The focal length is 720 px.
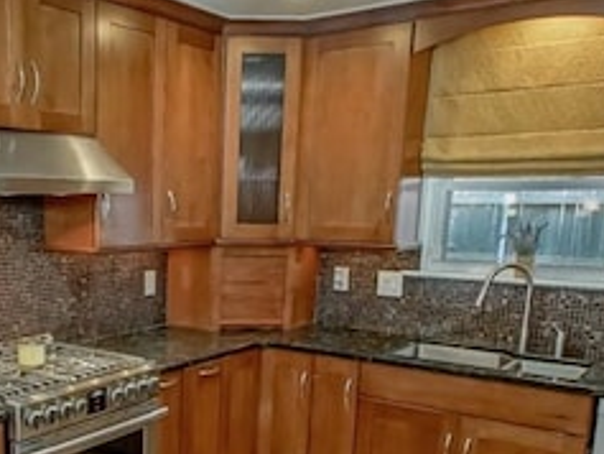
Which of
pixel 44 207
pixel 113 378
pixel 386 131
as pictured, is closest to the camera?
pixel 113 378

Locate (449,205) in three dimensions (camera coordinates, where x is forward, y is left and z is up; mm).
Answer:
(3675, -659, 78)

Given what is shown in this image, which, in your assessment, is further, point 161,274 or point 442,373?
point 161,274

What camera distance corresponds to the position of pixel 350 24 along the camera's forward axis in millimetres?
3479

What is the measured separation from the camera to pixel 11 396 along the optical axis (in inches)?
82.9

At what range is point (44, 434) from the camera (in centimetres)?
214

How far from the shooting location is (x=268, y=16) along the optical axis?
11.5ft

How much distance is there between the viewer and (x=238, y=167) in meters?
3.51

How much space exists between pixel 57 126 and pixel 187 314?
1317 mm

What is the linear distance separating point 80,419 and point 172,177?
128cm

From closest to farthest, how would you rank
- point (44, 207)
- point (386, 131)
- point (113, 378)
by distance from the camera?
1. point (113, 378)
2. point (44, 207)
3. point (386, 131)

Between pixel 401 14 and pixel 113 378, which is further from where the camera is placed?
pixel 401 14

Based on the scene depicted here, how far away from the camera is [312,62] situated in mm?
3566

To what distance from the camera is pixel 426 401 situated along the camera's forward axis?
121 inches

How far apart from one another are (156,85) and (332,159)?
904 mm

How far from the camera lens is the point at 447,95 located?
357 cm

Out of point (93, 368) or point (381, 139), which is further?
point (381, 139)

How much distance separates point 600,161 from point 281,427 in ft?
5.65

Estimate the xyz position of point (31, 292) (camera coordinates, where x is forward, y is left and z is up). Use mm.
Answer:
(2836, 1132, -265)

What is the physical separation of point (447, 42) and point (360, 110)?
1.44ft

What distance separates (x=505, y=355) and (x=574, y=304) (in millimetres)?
343

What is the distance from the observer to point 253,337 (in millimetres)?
3419

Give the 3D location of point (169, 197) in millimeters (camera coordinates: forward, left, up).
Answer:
(3184, 602, 127)
